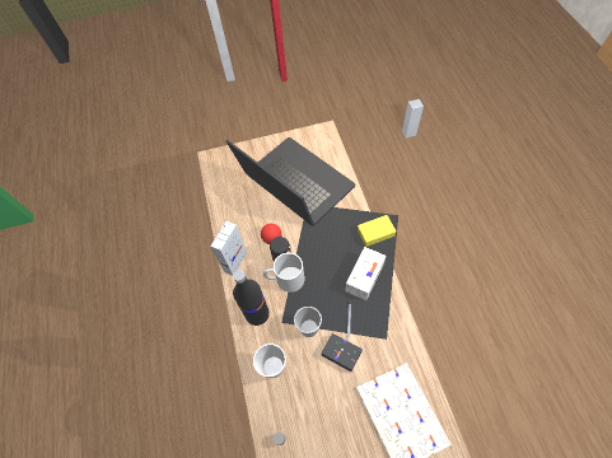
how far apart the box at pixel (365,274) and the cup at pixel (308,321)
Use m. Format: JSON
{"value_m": 0.23}
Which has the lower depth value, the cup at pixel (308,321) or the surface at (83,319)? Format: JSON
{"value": "cup at pixel (308,321)"}
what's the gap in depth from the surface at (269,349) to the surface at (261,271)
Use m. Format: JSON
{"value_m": 0.19}
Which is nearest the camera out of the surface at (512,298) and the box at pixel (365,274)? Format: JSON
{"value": "box at pixel (365,274)"}
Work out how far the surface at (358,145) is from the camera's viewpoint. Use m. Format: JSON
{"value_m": 2.76}
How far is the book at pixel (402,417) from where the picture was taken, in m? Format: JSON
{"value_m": 1.12}
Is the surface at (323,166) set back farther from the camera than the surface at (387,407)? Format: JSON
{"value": true}
